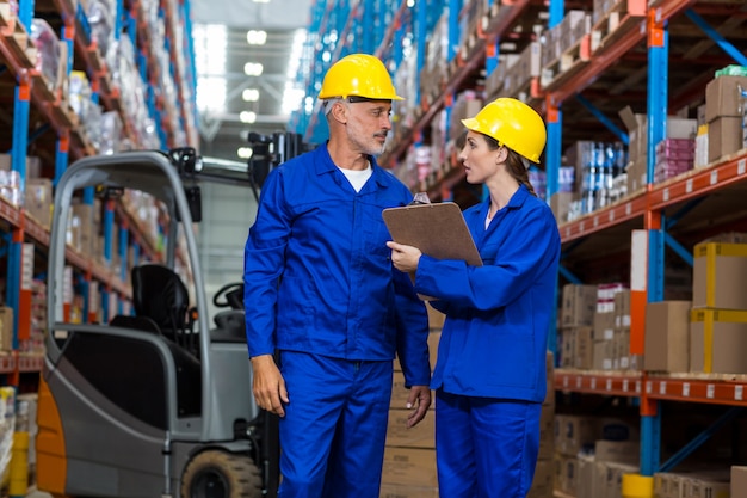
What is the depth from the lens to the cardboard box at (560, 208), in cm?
756.2
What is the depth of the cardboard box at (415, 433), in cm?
534.4
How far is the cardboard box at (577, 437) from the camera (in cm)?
742.6
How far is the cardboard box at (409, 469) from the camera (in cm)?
530.5
